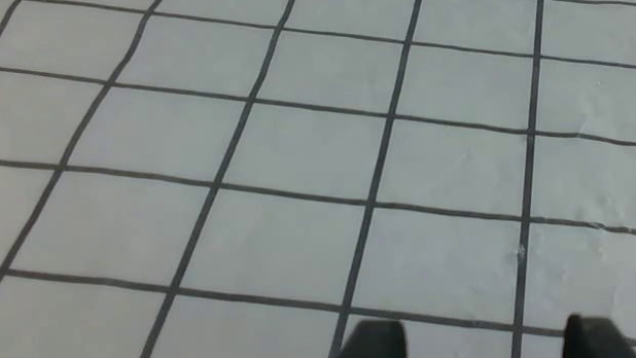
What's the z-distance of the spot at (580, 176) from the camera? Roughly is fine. about 28cm
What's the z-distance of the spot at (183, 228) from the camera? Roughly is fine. about 26cm
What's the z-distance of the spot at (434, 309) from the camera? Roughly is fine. about 24cm
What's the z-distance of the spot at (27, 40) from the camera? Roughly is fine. about 32cm
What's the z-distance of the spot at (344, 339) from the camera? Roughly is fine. about 24cm
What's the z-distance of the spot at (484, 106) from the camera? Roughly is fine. about 30cm
